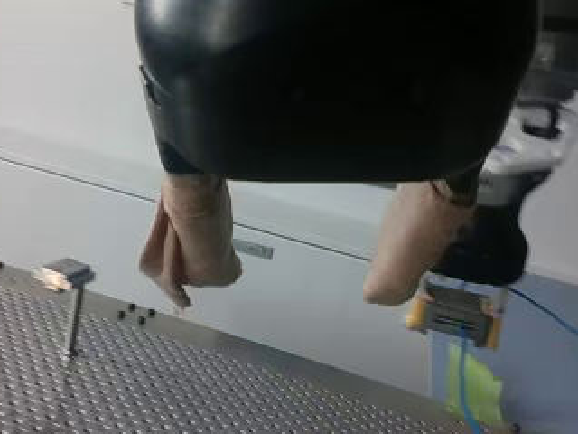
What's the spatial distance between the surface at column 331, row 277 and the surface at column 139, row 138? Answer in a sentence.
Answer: In the real scene, the surface at column 331, row 277 and the surface at column 139, row 138 are separated by 600 millimetres, point to point.
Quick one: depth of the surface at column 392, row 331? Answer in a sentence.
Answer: The range from the camera to the surface at column 392, row 331 is 1164 millimetres.
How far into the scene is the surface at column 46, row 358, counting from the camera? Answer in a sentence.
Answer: Looking through the camera, the surface at column 46, row 358 is about 595 millimetres away.
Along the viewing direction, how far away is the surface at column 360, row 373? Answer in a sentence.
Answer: Along the camera's viewing axis, the surface at column 360, row 373 is 1194 millimetres out.
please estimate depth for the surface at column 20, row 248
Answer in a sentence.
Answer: Along the camera's viewing axis, the surface at column 20, row 248 is 1296 millimetres out.
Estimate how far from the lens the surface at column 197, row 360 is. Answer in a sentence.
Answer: The estimated depth of the surface at column 197, row 360 from the camera is 662 millimetres.
